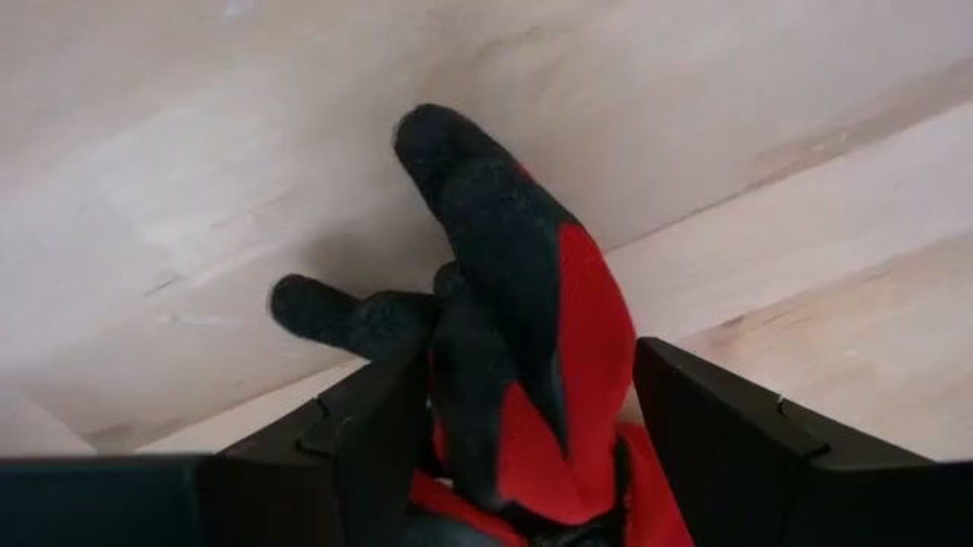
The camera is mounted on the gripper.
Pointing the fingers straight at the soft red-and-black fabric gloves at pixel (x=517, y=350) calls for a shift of 5 mm left and 11 mm up.
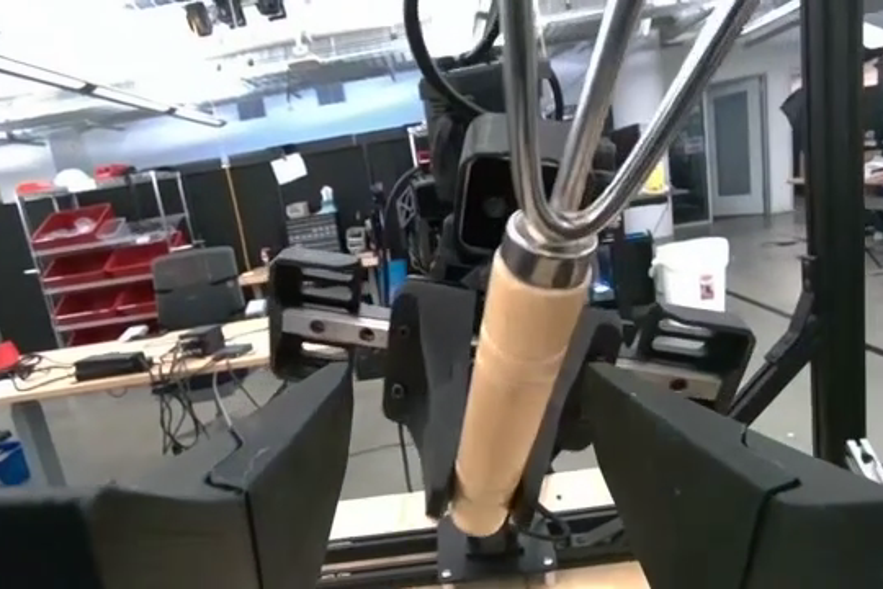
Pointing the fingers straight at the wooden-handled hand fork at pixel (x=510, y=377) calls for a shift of 7 mm right and 6 mm up.
